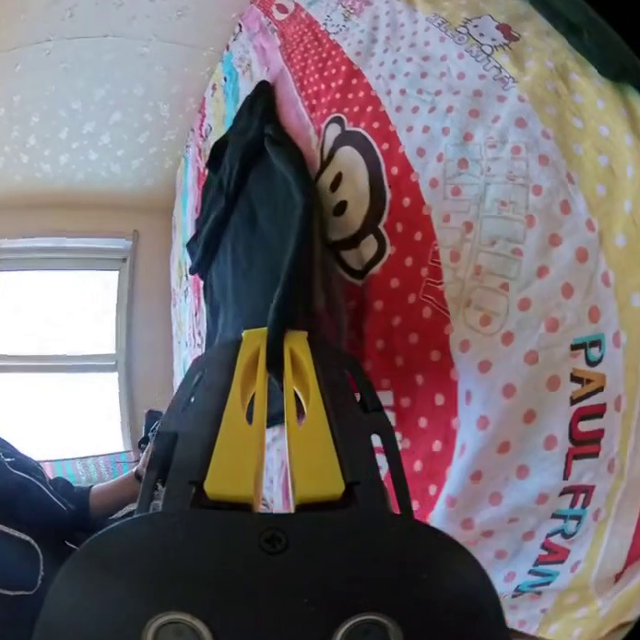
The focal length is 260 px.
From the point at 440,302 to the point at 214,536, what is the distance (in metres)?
0.17

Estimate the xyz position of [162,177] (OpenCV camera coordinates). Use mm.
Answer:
(-1004, -988, 1365)

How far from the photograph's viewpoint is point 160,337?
4.773 feet

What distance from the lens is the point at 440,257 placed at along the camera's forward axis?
0.16m

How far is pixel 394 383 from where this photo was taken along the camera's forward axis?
7.13 inches

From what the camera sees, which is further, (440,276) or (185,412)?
(440,276)

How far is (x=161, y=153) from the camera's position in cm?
118.5

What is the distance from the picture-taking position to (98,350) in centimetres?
133.6

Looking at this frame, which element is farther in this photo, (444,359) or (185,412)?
(444,359)

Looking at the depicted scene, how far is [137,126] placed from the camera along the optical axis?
942 mm

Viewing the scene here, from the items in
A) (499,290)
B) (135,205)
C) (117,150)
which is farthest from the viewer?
(135,205)

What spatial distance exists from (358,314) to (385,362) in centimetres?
4.9

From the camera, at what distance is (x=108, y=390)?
1286mm

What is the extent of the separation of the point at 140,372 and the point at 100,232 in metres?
1.06

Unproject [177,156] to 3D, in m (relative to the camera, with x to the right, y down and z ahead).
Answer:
(-0.826, -1.039, 1.248)

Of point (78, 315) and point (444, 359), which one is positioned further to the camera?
point (78, 315)

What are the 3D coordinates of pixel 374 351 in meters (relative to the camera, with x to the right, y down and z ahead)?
(0.043, 0.024, 0.200)

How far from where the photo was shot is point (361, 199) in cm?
22.2

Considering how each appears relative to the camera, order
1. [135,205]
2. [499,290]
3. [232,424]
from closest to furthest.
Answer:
[232,424]
[499,290]
[135,205]

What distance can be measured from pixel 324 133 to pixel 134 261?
1759mm

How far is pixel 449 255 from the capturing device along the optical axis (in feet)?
0.52

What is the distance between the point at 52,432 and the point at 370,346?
2.06 meters

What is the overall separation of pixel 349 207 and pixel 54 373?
201.1 centimetres
